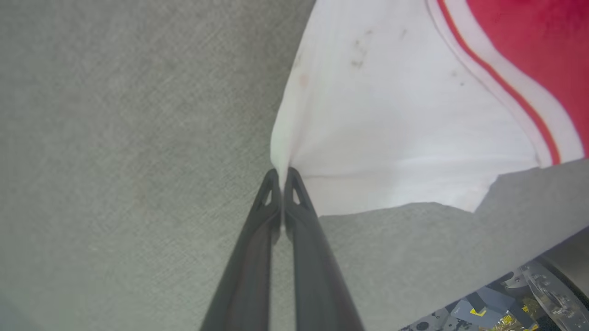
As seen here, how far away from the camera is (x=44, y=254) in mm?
168

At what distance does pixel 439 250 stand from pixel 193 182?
15.9cm

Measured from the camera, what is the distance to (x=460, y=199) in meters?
0.125

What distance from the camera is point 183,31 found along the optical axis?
4.34 inches

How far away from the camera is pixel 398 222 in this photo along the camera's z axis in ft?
0.432

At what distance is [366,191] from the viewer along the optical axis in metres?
0.123

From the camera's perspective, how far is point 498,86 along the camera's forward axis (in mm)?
103

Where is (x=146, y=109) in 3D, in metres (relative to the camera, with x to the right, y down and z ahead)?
(-0.080, -0.027, 0.123)

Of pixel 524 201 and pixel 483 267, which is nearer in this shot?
pixel 524 201

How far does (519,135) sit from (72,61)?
24.2cm

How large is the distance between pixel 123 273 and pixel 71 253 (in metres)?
0.044

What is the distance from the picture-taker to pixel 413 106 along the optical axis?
0.108m

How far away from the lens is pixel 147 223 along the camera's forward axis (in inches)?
5.69

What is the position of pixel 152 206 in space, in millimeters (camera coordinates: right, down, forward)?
(-88, 30, 140)

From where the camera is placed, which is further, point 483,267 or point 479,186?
point 483,267

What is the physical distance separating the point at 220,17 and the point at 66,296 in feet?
0.848

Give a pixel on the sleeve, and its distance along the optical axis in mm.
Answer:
(405, 115), 109 mm
